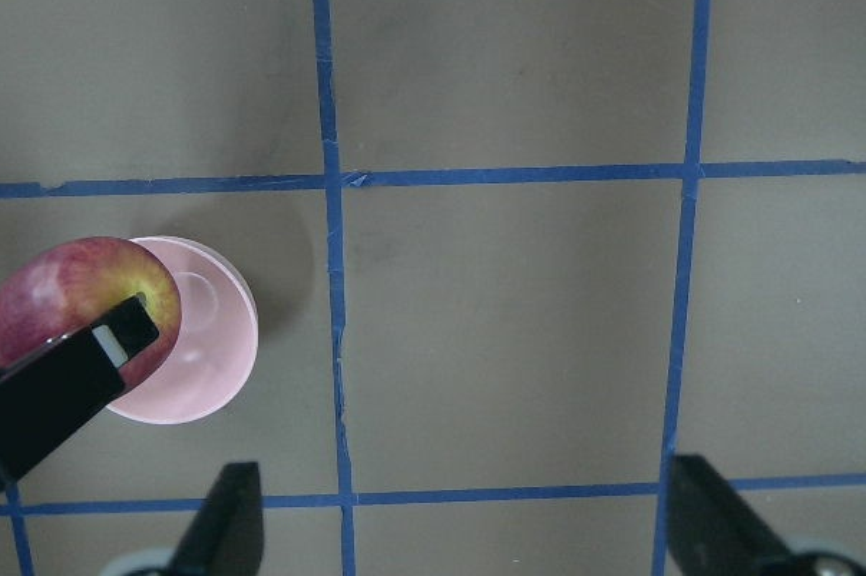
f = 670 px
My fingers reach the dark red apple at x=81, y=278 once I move 6.2 inches to the left, 1.0 inches up and 5.2 inches forward.
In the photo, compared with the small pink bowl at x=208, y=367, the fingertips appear lower.
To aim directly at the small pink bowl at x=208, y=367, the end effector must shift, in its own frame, down.
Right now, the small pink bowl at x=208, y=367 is 12.9 inches from the gripper tips.
